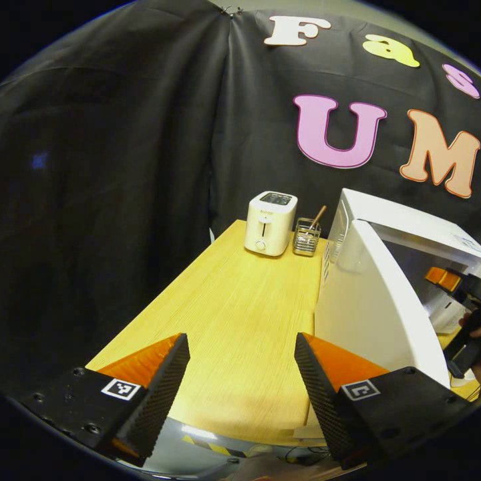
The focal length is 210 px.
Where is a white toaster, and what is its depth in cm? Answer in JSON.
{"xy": [272, 206], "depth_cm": 59.2}
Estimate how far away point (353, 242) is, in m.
0.31
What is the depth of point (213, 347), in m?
0.34
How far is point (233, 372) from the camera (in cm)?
29.4
